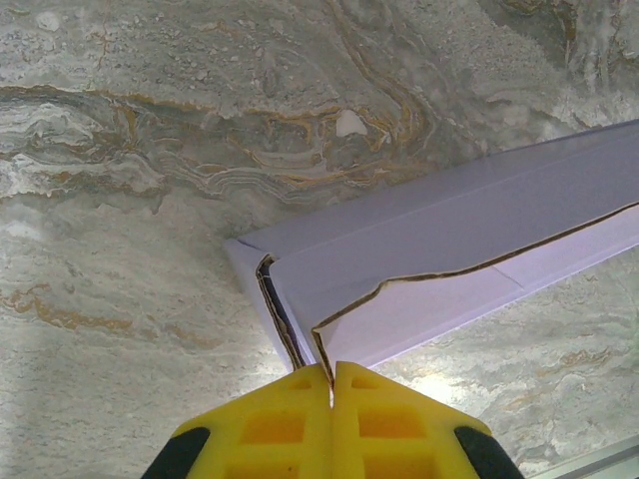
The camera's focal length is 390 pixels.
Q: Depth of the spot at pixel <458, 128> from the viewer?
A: 28.2 cm.
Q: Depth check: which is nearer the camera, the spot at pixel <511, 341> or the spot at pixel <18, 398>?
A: The spot at pixel <18, 398> is the nearer one.
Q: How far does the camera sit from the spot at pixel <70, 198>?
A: It's 21.9 cm away.
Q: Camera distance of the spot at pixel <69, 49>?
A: The spot at pixel <69, 49> sits about 21.5 cm away.
